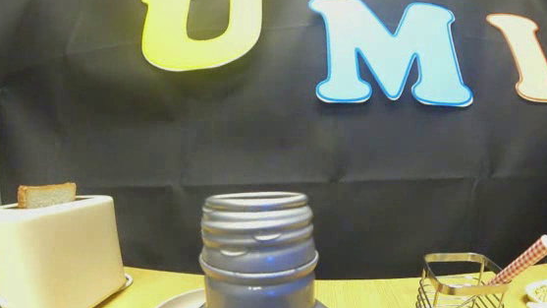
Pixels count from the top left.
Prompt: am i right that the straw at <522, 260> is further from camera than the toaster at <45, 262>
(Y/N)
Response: N

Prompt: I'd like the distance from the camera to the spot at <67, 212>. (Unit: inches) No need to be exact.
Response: 12 inches

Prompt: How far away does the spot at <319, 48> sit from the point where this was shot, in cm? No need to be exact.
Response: 61 centimetres

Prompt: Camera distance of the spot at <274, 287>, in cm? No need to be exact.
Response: 7 centimetres

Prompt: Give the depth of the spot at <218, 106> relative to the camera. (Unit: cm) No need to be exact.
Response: 61 centimetres

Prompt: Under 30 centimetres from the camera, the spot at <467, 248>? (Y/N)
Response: N

